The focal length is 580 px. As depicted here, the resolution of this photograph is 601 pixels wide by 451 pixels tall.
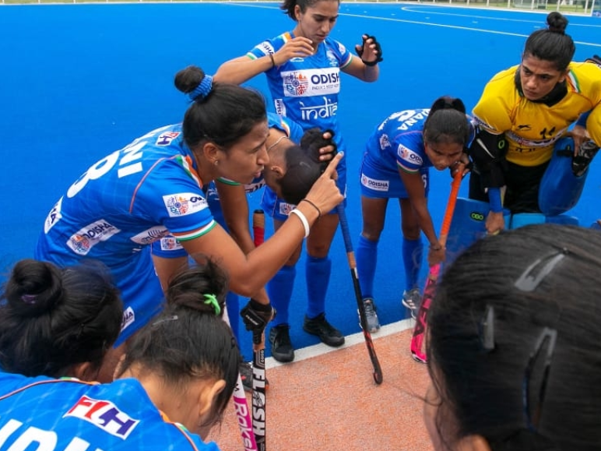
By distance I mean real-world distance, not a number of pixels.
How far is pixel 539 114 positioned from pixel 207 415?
8.31ft

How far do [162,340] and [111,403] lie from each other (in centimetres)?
27

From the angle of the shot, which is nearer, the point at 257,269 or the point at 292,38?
the point at 257,269

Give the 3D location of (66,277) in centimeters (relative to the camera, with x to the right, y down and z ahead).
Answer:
(-64, 14, 165)

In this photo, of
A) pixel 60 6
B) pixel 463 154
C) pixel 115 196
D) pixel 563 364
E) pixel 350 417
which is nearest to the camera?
pixel 563 364

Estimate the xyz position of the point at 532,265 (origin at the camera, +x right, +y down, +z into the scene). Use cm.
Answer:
(31, 5, 77)

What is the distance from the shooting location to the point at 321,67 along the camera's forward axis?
343 centimetres

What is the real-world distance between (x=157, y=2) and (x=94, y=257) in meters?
36.5

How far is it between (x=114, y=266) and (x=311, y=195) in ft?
2.79

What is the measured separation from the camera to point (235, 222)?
8.64ft

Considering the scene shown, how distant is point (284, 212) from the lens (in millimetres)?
3214

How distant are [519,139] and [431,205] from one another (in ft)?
6.08

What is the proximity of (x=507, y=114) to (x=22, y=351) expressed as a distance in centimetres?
268

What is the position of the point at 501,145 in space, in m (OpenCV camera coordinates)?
(1.18, -0.47, 3.35)

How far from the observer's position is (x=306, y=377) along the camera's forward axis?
2945 mm

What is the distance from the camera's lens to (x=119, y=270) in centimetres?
243

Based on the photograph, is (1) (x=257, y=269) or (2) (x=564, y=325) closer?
(2) (x=564, y=325)

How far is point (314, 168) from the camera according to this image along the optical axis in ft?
8.10

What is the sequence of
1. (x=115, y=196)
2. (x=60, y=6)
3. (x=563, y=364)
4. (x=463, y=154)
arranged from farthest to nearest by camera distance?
(x=60, y=6) > (x=463, y=154) > (x=115, y=196) > (x=563, y=364)

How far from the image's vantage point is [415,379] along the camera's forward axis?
9.44 feet

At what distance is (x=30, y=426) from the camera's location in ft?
3.69

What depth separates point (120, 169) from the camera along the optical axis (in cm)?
209

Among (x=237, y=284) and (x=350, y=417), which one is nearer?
(x=237, y=284)
